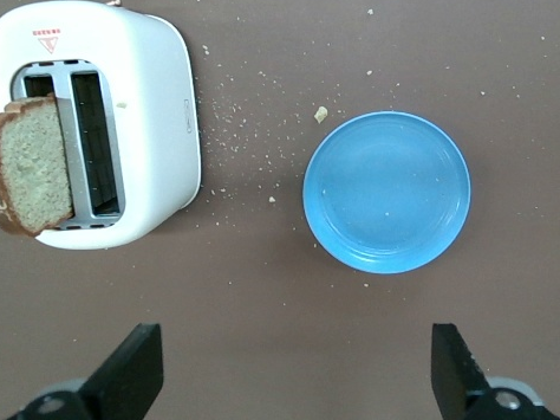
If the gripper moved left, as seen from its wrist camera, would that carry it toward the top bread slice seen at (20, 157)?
yes
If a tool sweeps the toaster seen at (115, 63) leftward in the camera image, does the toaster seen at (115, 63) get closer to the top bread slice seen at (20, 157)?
yes
